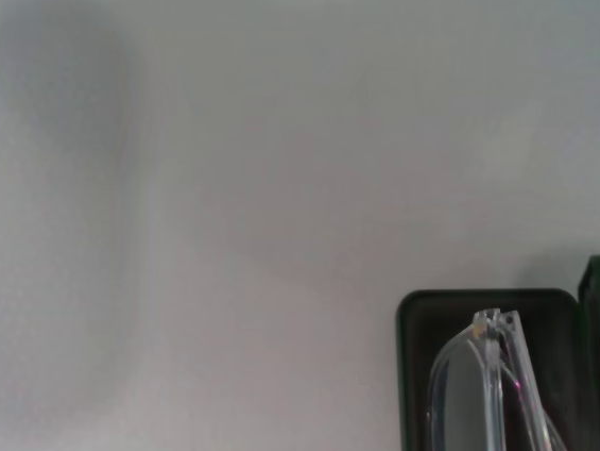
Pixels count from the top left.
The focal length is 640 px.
The camera depth at the surface at [229, 307] is 26 cm.
The real-world distance between the surface at [449, 57] and the surface at [7, 33] is approximately 20 cm.
Going straight from the surface at [34, 145] to the surface at [166, 15] covers 8 cm.
Comparing how far the surface at [393, 323] and the surface at [166, 15] are from the camera, the farther is the surface at [166, 15].
From where the picture was taken, the surface at [7, 33] is about 30 cm away.
